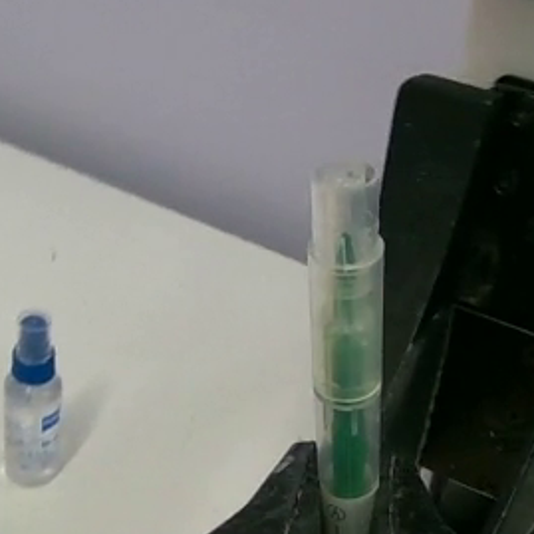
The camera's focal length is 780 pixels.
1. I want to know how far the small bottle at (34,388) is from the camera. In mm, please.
435 mm
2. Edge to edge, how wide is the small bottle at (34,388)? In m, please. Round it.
0.03 m
